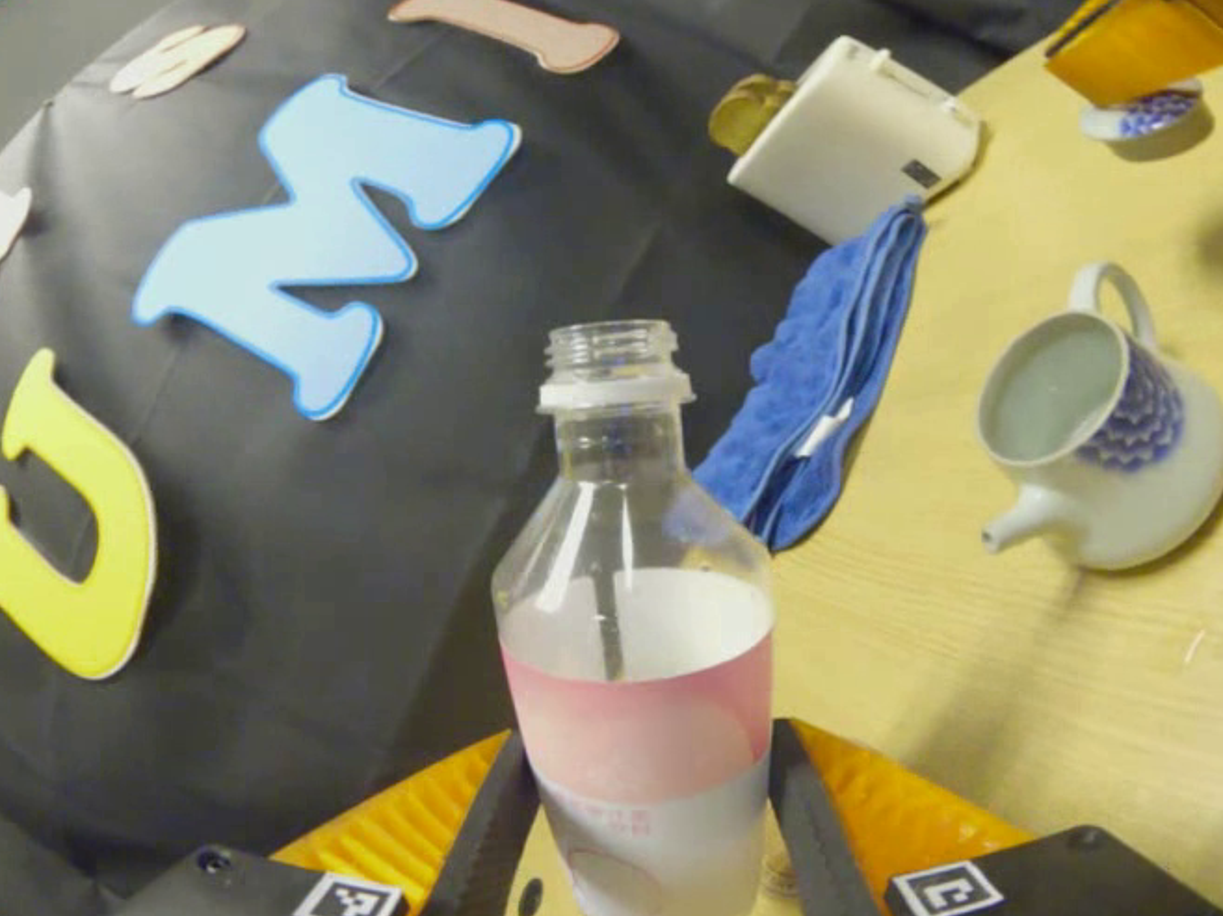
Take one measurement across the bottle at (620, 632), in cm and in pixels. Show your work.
True size ≈ 5.2 cm
Edges: (499, 632), (770, 632)
Apparent size = 770 - 499 = 271 px
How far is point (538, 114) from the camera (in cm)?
46.9
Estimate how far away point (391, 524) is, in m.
0.462
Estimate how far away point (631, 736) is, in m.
0.100
